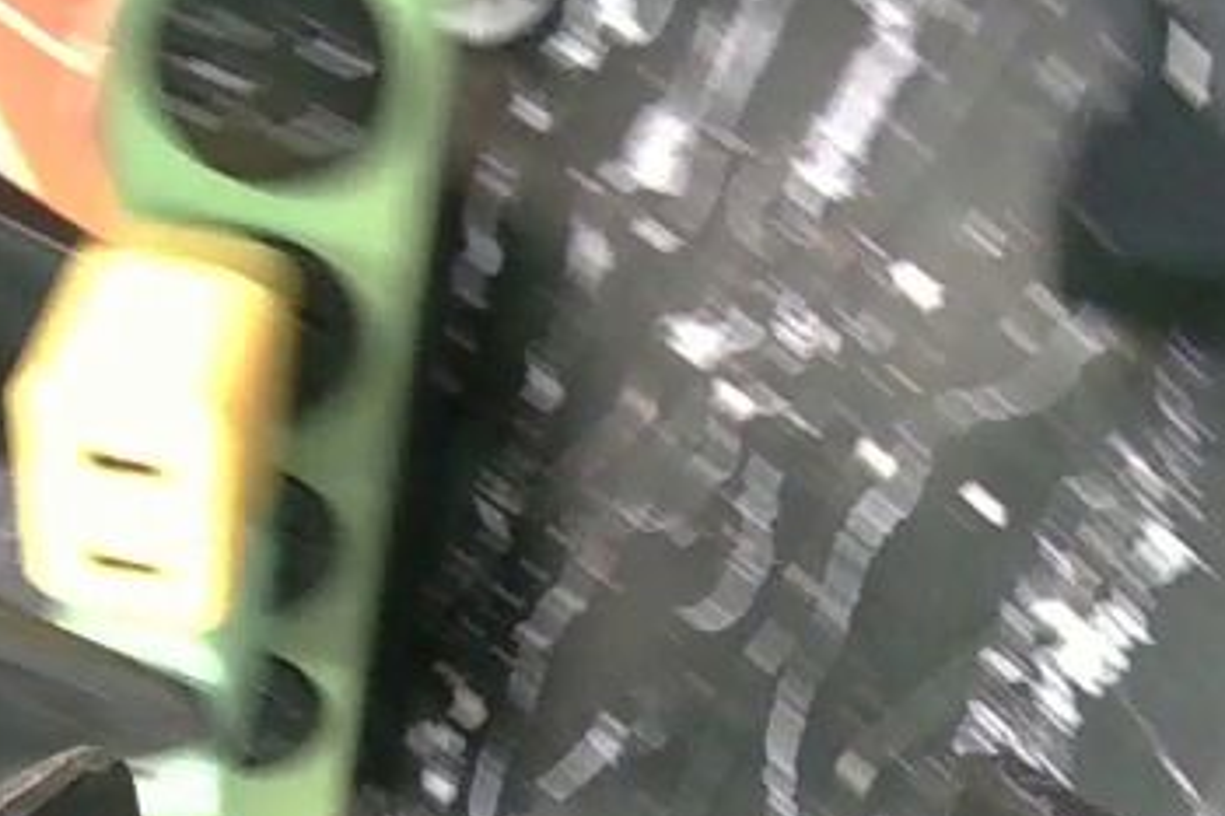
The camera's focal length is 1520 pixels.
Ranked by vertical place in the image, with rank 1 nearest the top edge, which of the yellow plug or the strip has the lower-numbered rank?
the strip
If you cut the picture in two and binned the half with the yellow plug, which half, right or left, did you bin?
left
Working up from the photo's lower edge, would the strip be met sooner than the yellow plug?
no
